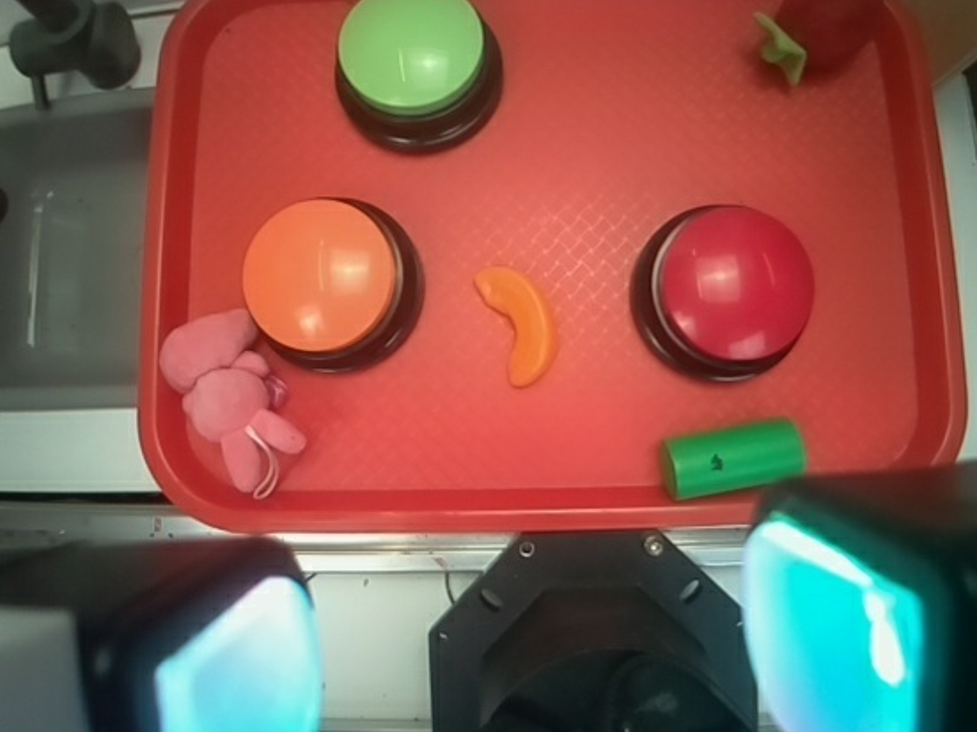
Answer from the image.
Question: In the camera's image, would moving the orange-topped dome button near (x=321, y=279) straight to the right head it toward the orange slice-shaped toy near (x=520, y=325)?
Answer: yes

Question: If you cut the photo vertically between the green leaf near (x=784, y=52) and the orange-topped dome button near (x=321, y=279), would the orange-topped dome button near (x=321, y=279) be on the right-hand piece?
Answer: no

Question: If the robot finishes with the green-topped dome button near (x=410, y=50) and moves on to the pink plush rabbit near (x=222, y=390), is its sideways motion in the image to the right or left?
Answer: left

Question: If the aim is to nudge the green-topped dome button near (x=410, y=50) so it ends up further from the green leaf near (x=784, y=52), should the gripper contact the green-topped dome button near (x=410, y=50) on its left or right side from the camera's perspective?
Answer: right

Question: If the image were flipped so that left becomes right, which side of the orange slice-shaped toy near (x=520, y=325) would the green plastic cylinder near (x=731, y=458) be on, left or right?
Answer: left

